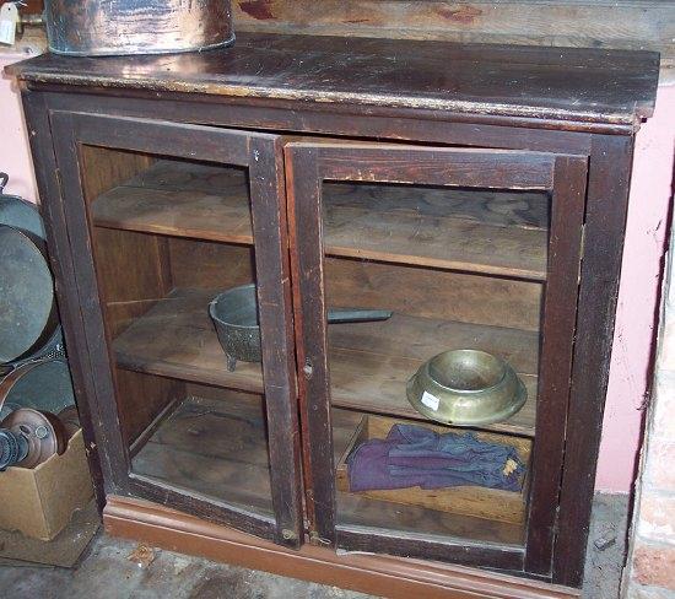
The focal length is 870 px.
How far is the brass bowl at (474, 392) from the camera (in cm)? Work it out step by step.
Opposite edges: (406, 388), (526, 388)
Physical size: about 24.9 cm
Size in pixels = 526 - 406 = 120 px
Depth = focal length * physical size / size in pixels = 870 * 24.9 / 120 = 180.5 cm
